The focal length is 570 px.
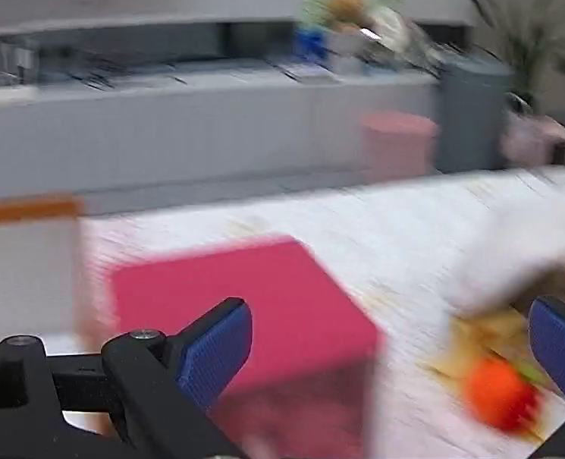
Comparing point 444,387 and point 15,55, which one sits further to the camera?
point 15,55

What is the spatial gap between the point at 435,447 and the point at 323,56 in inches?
69.27

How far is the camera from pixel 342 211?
643mm

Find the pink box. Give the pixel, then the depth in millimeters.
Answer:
(274,287), 292 millimeters

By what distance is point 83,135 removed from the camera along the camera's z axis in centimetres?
163.0

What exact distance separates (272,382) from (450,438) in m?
0.164

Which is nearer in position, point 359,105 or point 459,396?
point 459,396

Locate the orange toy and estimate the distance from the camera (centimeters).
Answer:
(497,392), 32.5 centimeters

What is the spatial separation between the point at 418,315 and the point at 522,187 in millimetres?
341

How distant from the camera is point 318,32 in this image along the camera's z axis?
1.894 metres

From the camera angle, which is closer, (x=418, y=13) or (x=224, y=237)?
(x=224, y=237)

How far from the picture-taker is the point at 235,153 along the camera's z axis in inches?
70.27

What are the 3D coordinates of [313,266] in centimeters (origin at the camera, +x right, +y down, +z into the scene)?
(1.7, 2.0, 30.7)

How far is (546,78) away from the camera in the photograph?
2.289 meters

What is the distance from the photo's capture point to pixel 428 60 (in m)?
1.967

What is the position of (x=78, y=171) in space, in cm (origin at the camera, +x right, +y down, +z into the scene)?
(-63.3, -16.3, 166.8)

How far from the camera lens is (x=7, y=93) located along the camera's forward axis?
1599 mm

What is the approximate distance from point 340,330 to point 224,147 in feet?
5.094

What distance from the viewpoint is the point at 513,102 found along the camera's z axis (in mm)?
1922
